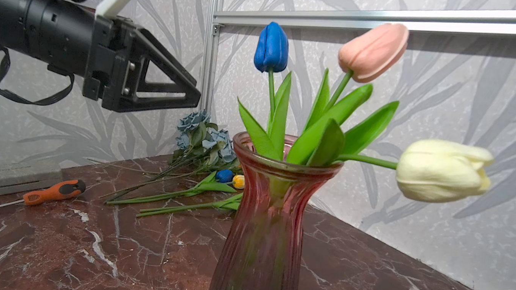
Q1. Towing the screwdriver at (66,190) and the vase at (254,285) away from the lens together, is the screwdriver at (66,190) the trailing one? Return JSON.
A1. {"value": "no"}

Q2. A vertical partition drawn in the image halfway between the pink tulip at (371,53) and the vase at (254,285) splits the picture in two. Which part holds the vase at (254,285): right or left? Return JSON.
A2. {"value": "left"}

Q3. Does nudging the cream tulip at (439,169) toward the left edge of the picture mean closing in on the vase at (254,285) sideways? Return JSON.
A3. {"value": "yes"}

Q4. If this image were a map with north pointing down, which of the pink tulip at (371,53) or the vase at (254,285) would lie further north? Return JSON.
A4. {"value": "the vase"}

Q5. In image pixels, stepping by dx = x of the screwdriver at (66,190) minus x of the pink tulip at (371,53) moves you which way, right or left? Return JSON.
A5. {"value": "left"}

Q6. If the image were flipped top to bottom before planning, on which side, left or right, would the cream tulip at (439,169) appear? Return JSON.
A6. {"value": "right"}

